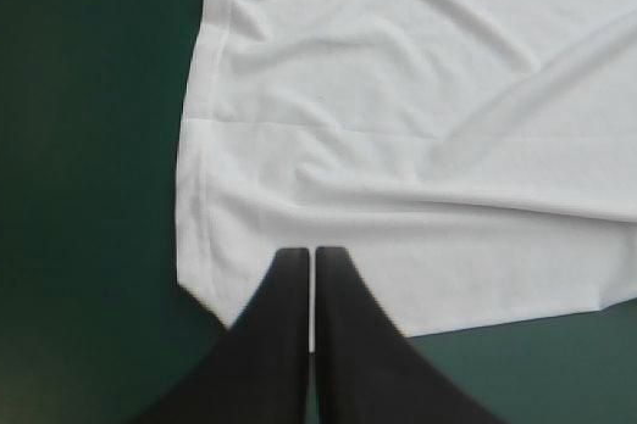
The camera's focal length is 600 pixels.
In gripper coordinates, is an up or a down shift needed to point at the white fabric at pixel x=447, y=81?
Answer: down
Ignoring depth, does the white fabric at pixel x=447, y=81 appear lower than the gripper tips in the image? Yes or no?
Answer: no
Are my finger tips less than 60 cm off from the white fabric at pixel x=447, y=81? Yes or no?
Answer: yes
